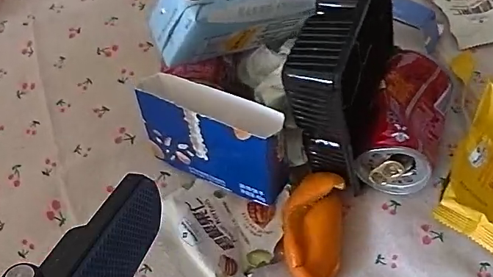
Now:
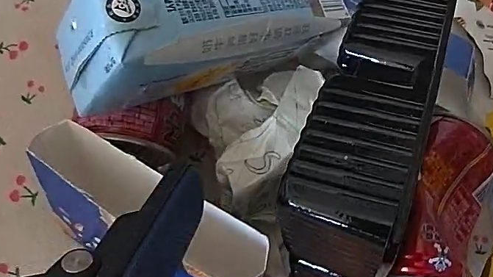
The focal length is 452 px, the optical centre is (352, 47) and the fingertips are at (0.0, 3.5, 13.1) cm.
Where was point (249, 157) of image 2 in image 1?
[273, 83]
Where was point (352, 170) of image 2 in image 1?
[316, 57]
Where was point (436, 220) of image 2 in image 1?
[402, 118]
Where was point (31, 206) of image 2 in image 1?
[131, 144]
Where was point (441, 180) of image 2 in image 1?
[404, 92]
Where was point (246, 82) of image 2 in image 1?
[271, 45]
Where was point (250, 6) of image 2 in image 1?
out of view
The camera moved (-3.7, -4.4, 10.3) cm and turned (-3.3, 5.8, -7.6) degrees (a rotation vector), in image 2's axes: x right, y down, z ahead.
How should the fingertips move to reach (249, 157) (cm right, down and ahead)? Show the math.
Match in image 1: (273, 83)
Lens distortion: small
Corrected for the turn = (273, 83) rotated by (3.3, -5.8, 7.6) degrees = (223, 43)
Disparity in y = 43 − 157 = -114 px
Pixels from centre = 43 − 47 = -4 px
Depth = (focal length × move down − pixels from centre × move ahead) ÷ disparity = (452 × (-4.4) − (-4) × 10.3) ÷ (-114) = (-1988.8 − (-41.2)) ÷ (-114) = -1947.6 ÷ (-114) = 17.1 cm
Right of the camera ≈ -4.0 cm
Down from the camera ≈ 4.3 cm
From the fingertips = (right, down, depth) − fingertips = (-4.0, 4.3, 17.1) − (0.0, 3.5, 13.1) = (-4.0, 0.8, 4.0) cm
Between the fingers? no
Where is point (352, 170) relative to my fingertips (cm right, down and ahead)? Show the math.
Match in image 1: (316, 57)
Lens distortion: small
Corrected for the turn = (316, 57) rotated by (3.3, -5.8, 7.6) degrees = (270, 23)
Disparity in y = 23 − 170 = -147 px
Pixels from centre = 23 − 47 = -24 px
Depth = (focal length × move down − pixels from centre × move ahead) ÷ disparity = (452 × (-4.4) − (-24) × 10.3) ÷ (-147) = (-1988.8 − (-247.2)) ÷ (-147) = -1741.6 ÷ (-147) = 11.8 cm
Right of the camera = (x − centre x) × depth ÷ focal length = (352 − 352) × 11.8 ÷ 452 = 0.0 cm
Down from the camera = (y − centre y) × depth ÷ focal length = (170 − 47) × 11.8 ÷ 452 = 3.2 cm
From the fingertips = (right, down, depth) − fingertips = (0.0, 3.2, 11.8) − (0.0, 3.5, 13.1) = (0.0, -0.3, -1.3) cm
Between the fingers? yes
